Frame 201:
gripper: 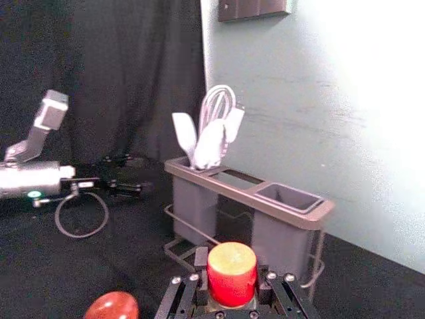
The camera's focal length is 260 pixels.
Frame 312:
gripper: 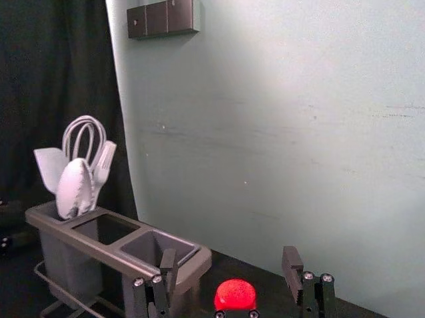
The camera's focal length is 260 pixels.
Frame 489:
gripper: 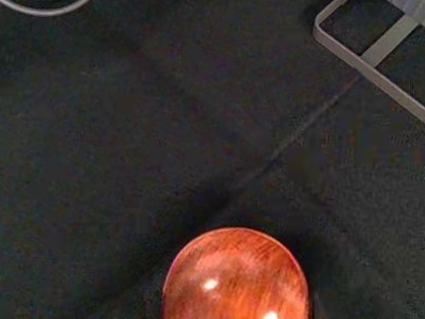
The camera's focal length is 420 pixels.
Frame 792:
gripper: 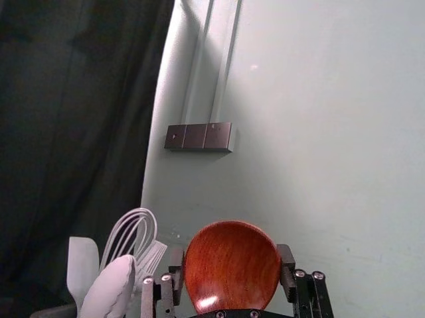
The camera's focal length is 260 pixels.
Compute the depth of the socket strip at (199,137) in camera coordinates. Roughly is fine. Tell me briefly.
Looks like 34in.
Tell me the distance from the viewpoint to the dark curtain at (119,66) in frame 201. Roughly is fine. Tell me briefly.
I'd estimate 34in.
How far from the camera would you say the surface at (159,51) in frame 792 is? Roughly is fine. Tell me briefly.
The camera is 40in from the surface at (159,51) in frame 792.
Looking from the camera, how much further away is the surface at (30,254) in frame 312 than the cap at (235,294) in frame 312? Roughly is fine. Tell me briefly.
The surface at (30,254) in frame 312 sits 11in further back.
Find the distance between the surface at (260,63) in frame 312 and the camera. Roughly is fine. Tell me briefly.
Around 27in.
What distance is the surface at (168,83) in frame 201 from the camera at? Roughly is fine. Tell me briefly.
Its depth is about 38in.
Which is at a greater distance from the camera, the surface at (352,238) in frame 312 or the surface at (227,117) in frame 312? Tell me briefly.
The surface at (227,117) in frame 312.
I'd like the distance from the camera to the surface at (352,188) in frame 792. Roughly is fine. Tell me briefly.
Maybe 25in.
